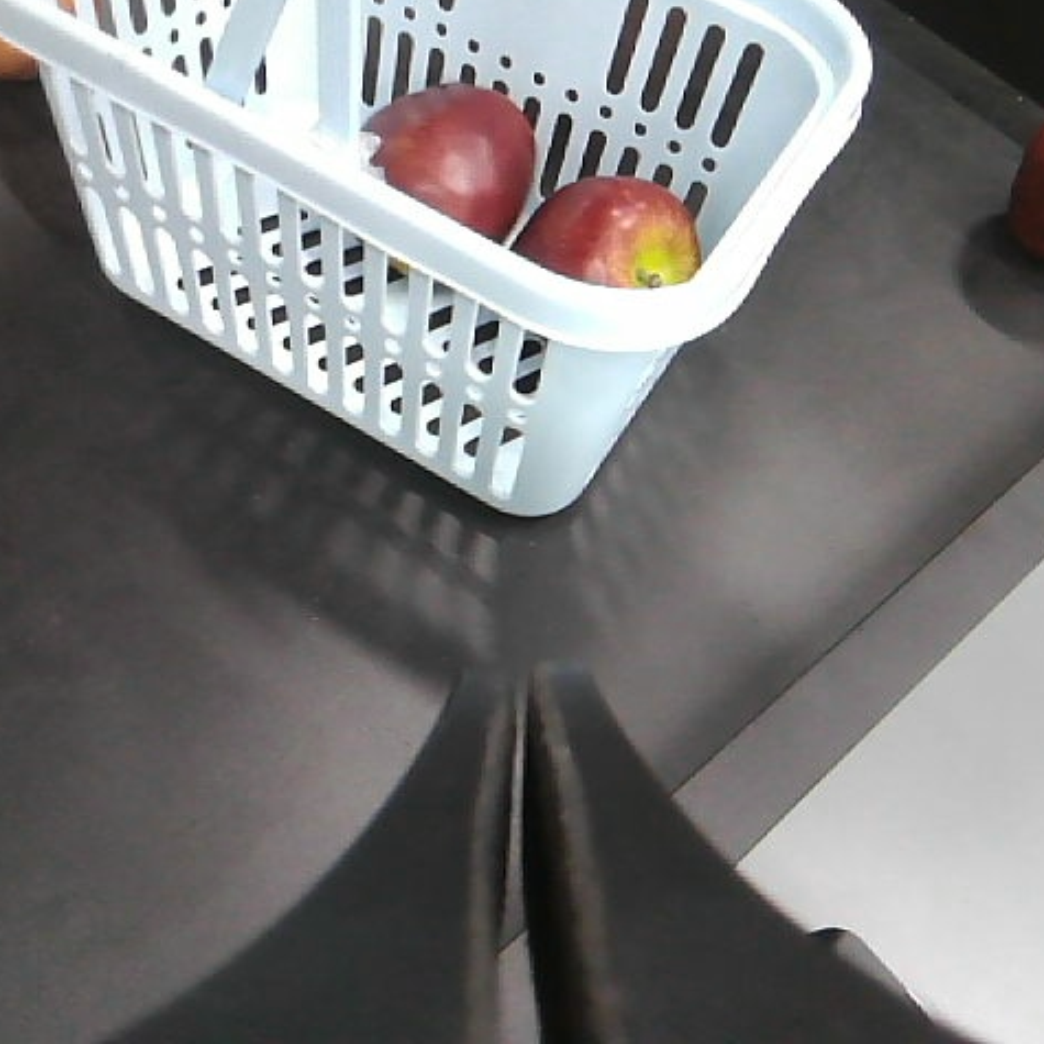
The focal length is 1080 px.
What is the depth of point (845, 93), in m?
0.357
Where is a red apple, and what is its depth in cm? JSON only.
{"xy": [456, 148], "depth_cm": 42.9}
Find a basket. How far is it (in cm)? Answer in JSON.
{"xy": [212, 108], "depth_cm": 30.0}
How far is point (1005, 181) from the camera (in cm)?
59.2
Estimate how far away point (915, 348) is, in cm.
50.8
